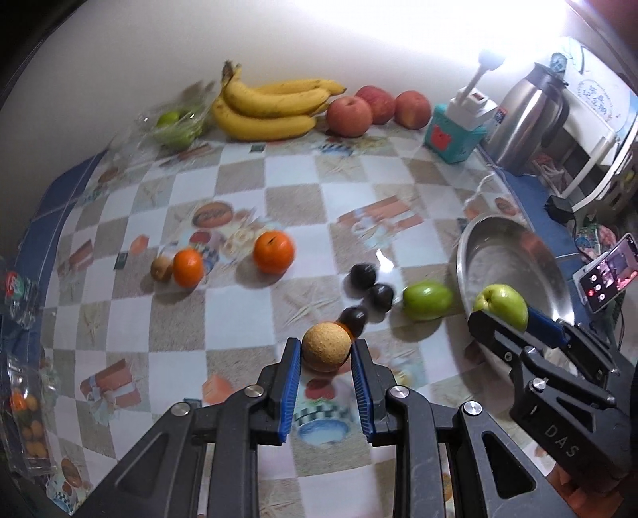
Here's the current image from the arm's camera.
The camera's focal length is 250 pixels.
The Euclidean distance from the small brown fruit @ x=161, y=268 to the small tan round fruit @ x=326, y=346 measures 19.3cm.
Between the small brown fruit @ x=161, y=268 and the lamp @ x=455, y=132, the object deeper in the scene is the lamp.
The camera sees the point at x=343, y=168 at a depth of 30.4cm.
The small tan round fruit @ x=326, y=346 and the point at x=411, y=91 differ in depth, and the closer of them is the small tan round fruit @ x=326, y=346.
